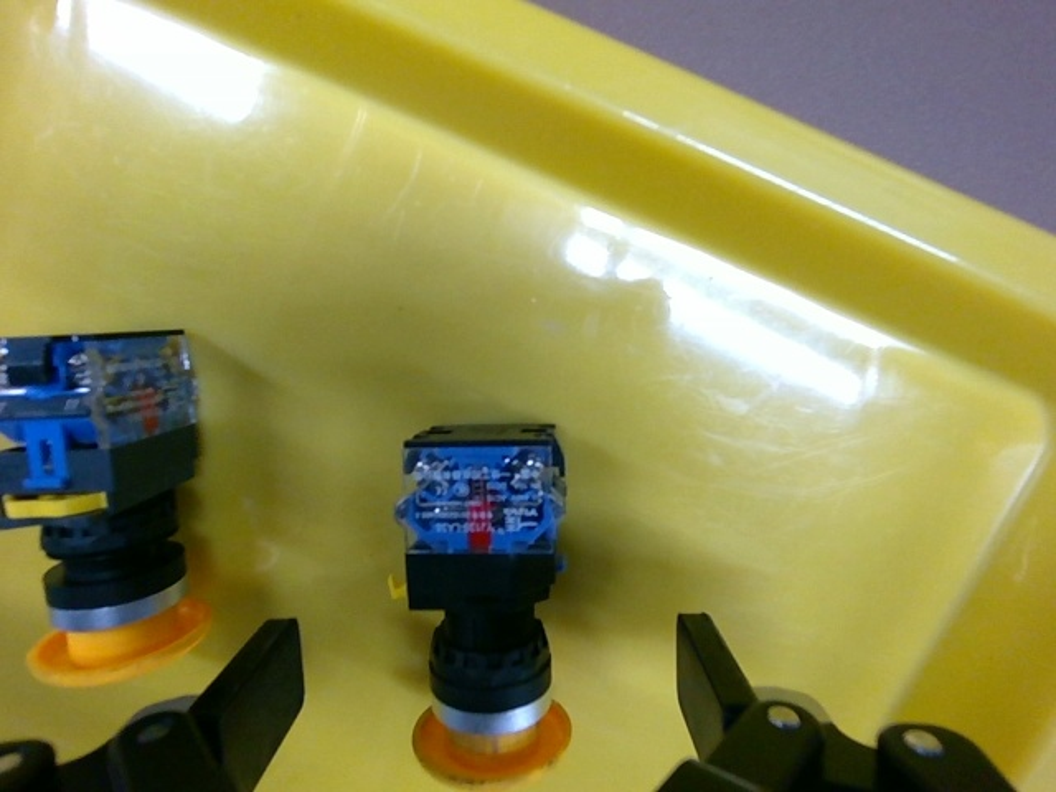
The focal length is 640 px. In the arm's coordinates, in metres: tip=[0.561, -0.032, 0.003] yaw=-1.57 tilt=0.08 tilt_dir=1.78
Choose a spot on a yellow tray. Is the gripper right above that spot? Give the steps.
Yellow tray: at (408, 215)
Going straight down, the gripper lands at: (489, 631)
Error right in the image ≈ -0.019 m
Error up in the image ≈ 0.105 m
Image right, in the arm's axes = (cos(yaw), sin(yaw)) = (cos(-1.57), sin(-1.57)) = (0.001, -1.000)
Image up, in the arm's axes = (-sin(yaw), cos(yaw)) = (1.000, 0.001)
Move = error right * image right + error up * image up = -0.019 * (0.001, -1.000) + 0.105 * (1.000, 0.001) = (0.105, 0.019) m
New position = tip + move = (0.561, -0.032) + (0.105, 0.019) = (0.666, -0.013) m
Length of the move = sqrt(0.105^2 + 0.019^2) = 0.107 m
Lined up (within 0.02 m)? 0.107 >= 0.02, so no
